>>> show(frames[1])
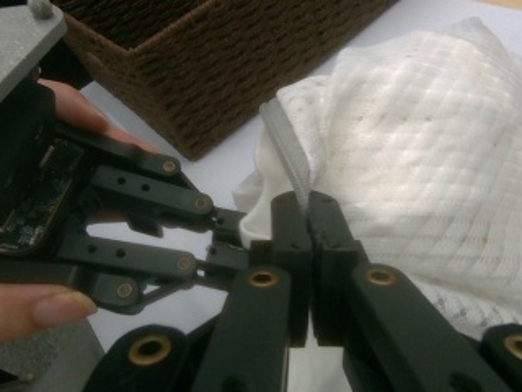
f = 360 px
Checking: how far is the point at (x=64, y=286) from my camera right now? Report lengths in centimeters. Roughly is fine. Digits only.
12
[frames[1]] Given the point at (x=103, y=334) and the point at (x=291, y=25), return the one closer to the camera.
point at (x=103, y=334)
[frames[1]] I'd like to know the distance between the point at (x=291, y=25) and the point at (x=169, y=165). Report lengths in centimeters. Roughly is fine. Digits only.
23
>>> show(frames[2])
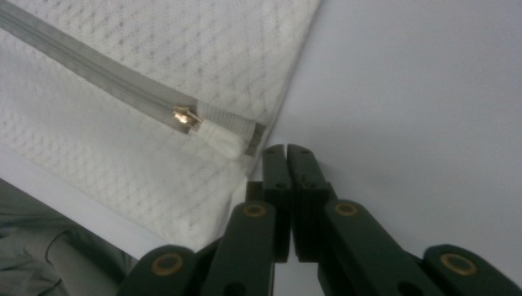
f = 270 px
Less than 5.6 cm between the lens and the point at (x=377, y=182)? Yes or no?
No
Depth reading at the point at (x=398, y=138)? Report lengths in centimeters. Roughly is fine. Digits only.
11
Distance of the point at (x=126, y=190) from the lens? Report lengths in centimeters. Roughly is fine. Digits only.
14
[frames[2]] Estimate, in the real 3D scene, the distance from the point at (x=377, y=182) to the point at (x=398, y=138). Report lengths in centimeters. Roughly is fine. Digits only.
2
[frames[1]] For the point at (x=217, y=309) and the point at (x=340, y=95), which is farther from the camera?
point at (x=217, y=309)
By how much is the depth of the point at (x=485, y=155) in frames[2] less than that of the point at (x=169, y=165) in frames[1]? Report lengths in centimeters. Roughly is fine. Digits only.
5
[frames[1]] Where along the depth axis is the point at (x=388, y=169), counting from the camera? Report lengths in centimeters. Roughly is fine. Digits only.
13
